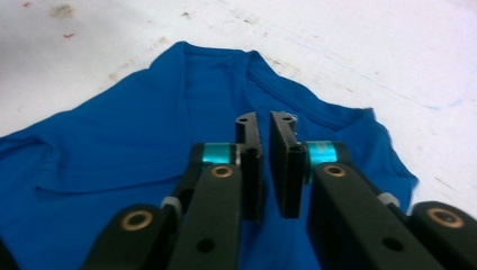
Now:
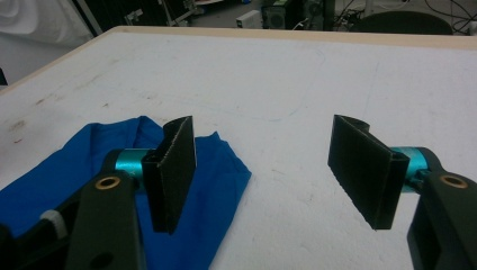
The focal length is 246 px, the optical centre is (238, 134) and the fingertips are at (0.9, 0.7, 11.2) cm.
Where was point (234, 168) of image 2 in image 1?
[390, 164]
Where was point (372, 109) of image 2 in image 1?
out of view
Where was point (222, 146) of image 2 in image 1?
[382, 132]
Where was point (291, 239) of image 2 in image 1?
out of view
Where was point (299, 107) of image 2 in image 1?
[464, 97]
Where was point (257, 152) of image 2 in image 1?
[412, 147]
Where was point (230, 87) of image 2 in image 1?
[362, 38]
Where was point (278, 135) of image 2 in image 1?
[439, 131]
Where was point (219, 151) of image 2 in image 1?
[382, 140]
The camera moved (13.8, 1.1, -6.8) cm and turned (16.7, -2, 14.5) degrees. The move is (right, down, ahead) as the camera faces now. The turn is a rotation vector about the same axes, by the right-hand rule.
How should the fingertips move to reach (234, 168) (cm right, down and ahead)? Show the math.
Match in image 1: (390, 164)
Lens distortion: small
Without the rotation = (390, 164) rotated by (-16.7, 2, -14.5) degrees = (424, 197)
Parallax in x = 424 - 234 = 190 px
Pixels from centre = 424 - 238 = 186 px
Depth = (focal length * move right - pixels from centre * move ahead) / parallax = (246 * 13.8 - 186 * (-6.8)) / 190 = (3394.8 - (-1264.8)) / 190 = 4659.6 / 190 = 24.5 cm
Right of the camera = (x - centre x) * depth / focal length = (234 - 238) * 24.5 / 246 = -0.4 cm
Down from the camera = (y - centre y) * depth / focal length = (168 - 134) * 24.5 / 246 = 3.4 cm
From the fingertips = (right, down, depth) - fingertips = (-0.4, 3.4, 24.5) - (0.9, 0.7, 11.2) = (-1.3, 2.7, 13.3) cm
Between the fingers? no
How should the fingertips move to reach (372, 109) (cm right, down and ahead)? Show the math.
Match in image 1: out of view, so can't triangulate
Depth by eye ≈ 27.0 cm
Right of the camera ≈ 15.0 cm
Down from the camera ≈ -2.8 cm
From the fingertips = (right, down, depth) - fingertips = (15.0, -2.8, 27.0) - (0.9, 0.7, 11.2) = (14.1, -3.5, 15.8) cm
Between the fingers? no
